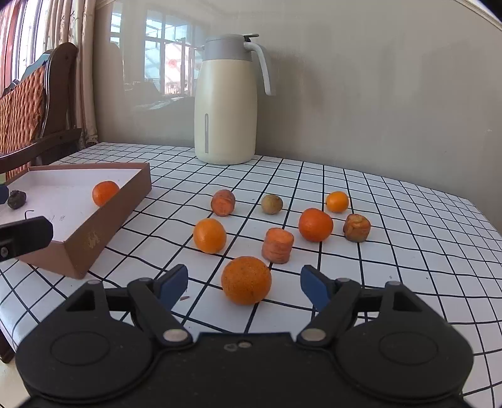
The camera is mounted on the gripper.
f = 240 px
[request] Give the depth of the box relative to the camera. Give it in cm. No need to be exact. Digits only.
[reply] 34
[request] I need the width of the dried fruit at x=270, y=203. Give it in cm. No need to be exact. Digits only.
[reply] 3
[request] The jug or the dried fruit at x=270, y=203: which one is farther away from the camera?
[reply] jug
